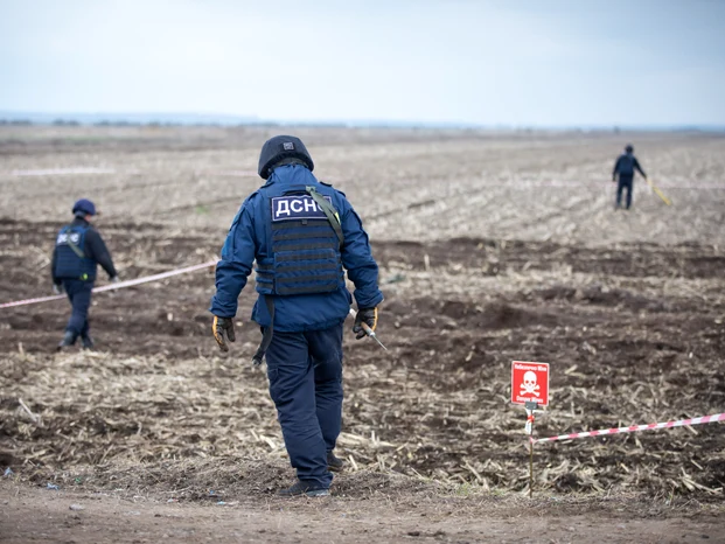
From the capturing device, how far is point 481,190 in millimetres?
58026

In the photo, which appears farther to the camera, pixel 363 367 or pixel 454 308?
pixel 454 308

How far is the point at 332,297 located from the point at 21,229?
26757 mm

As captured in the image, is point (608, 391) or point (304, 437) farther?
point (608, 391)

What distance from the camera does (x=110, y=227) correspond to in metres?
38.7

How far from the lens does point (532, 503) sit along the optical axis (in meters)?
11.2

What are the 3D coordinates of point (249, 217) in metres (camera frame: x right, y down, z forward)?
(-0.77, -0.37, 11.25)

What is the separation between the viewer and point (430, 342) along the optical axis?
20068mm

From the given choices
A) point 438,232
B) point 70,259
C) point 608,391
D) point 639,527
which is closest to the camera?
point 639,527

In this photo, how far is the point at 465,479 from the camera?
13.3m

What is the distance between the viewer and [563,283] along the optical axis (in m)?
26.2

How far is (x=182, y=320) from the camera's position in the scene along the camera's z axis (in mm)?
22330

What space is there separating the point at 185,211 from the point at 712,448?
33.1 m

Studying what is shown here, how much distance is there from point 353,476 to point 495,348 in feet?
23.7

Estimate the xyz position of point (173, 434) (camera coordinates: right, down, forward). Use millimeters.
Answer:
(-1701, 1465, 14904)

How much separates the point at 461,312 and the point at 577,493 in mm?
10222

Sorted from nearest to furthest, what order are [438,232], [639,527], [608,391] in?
[639,527], [608,391], [438,232]

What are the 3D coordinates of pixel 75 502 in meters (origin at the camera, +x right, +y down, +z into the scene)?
(-1.89, 1.52, 10.92)

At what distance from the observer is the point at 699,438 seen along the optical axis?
1426 centimetres

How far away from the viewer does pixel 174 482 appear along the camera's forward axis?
41.1 feet

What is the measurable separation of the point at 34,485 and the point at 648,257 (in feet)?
64.0

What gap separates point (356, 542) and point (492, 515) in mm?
1571

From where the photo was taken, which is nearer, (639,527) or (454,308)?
(639,527)
